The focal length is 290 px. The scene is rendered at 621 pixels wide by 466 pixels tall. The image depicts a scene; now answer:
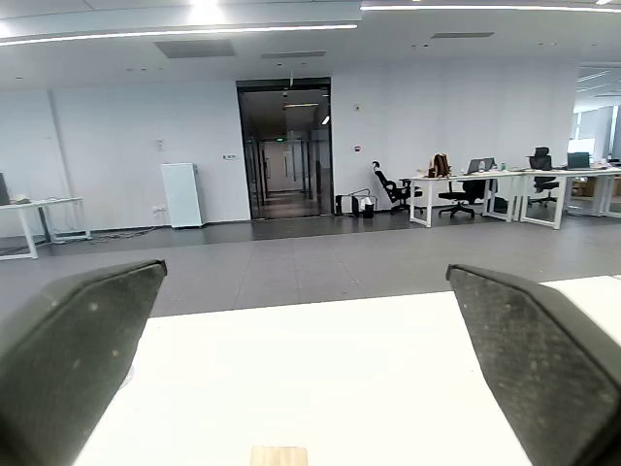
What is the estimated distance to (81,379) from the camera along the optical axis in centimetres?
6.0

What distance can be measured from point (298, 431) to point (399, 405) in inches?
3.25

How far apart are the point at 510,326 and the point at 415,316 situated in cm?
31.7

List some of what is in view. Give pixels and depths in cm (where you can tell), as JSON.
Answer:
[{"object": "dark-framed doorway", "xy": [283, 146]}, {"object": "wall stand white desks", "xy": [485, 177]}, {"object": "white cabinet", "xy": [181, 194]}, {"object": "dark grey tiled floor", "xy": [320, 256]}, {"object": "white table", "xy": [340, 369], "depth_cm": 28.1}]

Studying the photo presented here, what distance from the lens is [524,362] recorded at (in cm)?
6.5

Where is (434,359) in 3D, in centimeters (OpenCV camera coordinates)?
(12.2, 10.8, 28.8)

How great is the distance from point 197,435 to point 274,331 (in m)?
0.145

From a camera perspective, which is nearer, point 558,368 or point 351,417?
point 558,368

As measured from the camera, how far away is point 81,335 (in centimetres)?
6.1

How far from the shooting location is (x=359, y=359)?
29.4cm

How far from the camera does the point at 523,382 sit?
6.5cm

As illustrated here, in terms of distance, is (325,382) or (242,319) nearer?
(325,382)

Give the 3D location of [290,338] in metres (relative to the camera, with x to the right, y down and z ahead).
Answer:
(-0.022, 0.102, 0.335)

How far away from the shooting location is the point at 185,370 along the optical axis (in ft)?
0.956

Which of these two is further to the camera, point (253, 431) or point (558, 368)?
point (253, 431)

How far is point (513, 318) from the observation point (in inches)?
2.67

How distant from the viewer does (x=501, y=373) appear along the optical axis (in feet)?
0.240

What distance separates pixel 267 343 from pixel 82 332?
0.924 feet
